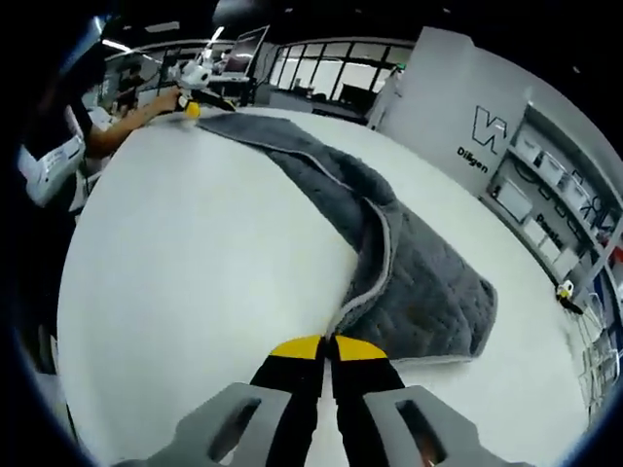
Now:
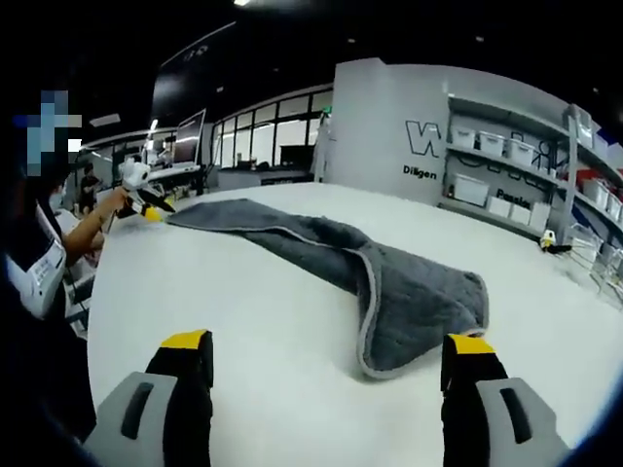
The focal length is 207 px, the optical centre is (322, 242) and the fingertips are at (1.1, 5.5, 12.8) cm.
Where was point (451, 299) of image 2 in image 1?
[456, 303]
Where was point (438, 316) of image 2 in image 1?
[434, 320]
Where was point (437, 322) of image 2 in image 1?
[429, 327]
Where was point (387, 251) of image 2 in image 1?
[412, 219]
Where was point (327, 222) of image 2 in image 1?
[359, 164]
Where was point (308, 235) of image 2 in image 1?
[332, 171]
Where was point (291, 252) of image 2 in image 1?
[308, 183]
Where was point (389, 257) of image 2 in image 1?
[413, 226]
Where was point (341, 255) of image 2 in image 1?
[358, 203]
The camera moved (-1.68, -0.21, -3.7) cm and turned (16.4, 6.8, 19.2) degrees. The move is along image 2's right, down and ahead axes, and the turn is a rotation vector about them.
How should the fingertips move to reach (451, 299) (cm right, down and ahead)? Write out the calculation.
Same point in image 1: (456, 303)
Lens distortion: too large to triangulate
Depth ≈ 20.2 cm
Right of the camera ≈ 15.1 cm
Down from the camera ≈ 6.6 cm
Offset = (right, down, depth) − fingertips = (15.1, 6.6, 20.2) − (1.1, 5.5, 12.8) = (14.0, 1.1, 7.4) cm
Between the fingers? no
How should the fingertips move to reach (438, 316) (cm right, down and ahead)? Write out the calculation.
Same point in image 1: (434, 320)
Lens distortion: too large to triangulate
Depth ≈ 18.6 cm
Right of the camera ≈ 12.4 cm
Down from the camera ≈ 7.9 cm
Offset = (right, down, depth) − fingertips = (12.4, 7.9, 18.6) − (1.1, 5.5, 12.8) = (11.3, 2.4, 5.8) cm
Between the fingers? no
